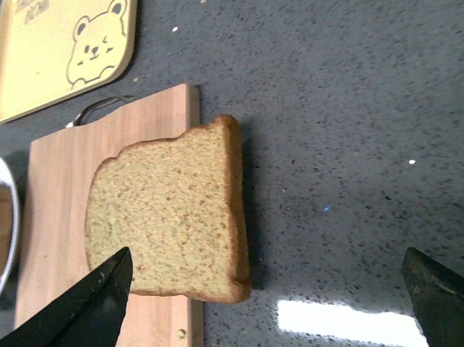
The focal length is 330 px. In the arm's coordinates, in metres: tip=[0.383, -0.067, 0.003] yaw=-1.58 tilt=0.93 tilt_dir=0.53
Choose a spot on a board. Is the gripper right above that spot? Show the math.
Board: at (161, 340)
Spot straight below the gripper: (350, 260)
Error right in the image ≈ -0.130 m
Error up in the image ≈ -0.057 m
Image right, in the arm's axes = (cos(yaw), sin(yaw)) = (cos(-1.58), sin(-1.58)) = (-0.009, -1.000)
Image up, in the arm's axes = (-sin(yaw), cos(yaw)) = (1.000, -0.009)
Move = error right × image right + error up × image up = -0.130 × (-0.009, -1.000) + (-0.057) × (1.000, -0.009) = (-0.056, 0.131) m
New position = tip + move = (0.383, -0.067) + (-0.056, 0.131) = (0.327, 0.064) m
Length of the move = √((-0.056)² + 0.131²) = 0.142 m
Lined up (within 0.02 m)? 0.142 ≥ 0.02, so no
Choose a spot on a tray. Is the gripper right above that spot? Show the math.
Tray: at (65, 35)
Spot straight below the gripper: (350, 260)
Error right in the image ≈ -0.323 m
Error up in the image ≈ 0.269 m
Image right, in the arm's axes = (cos(yaw), sin(yaw)) = (cos(-1.58), sin(-1.58)) = (-0.009, -1.000)
Image up, in the arm's axes = (-sin(yaw), cos(yaw)) = (1.000, -0.009)
Move = error right × image right + error up × image up = -0.323 × (-0.009, -1.000) + 0.269 × (1.000, -0.009) = (0.272, 0.321) m
New position = tip + move = (0.383, -0.067) + (0.272, 0.321) = (0.655, 0.254) m
Length of the move = √(0.272² + 0.321²) = 0.421 m
Lined up (within 0.02 m)? 0.421 ≥ 0.02, so no
